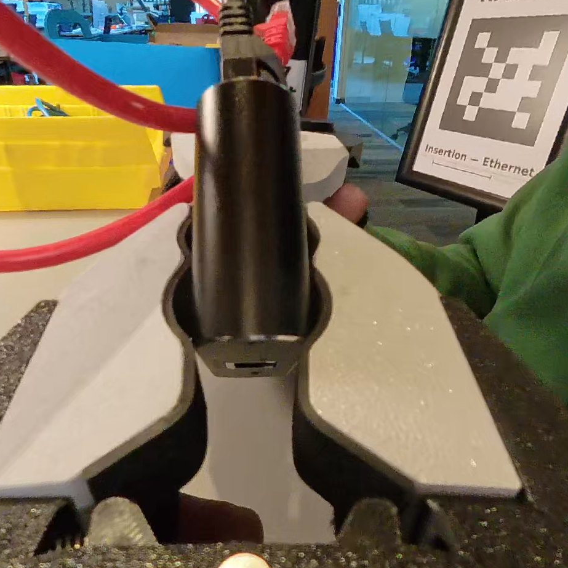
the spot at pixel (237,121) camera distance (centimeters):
10.1
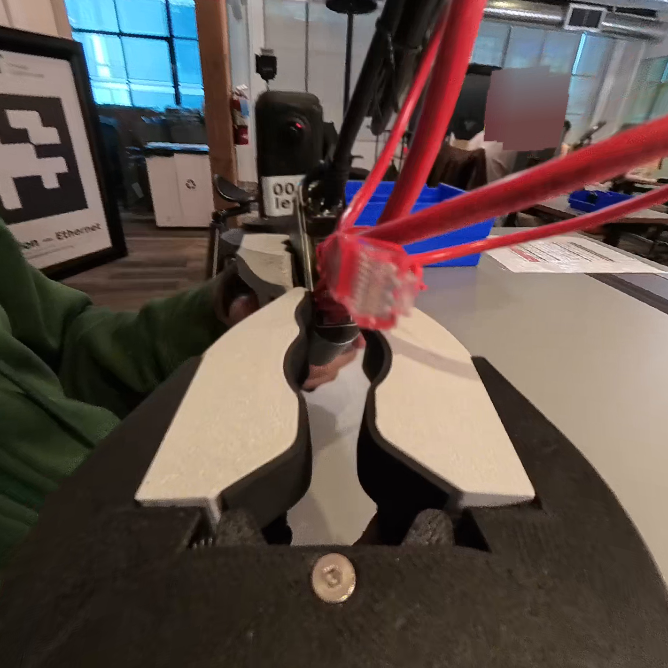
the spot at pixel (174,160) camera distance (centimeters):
353.2
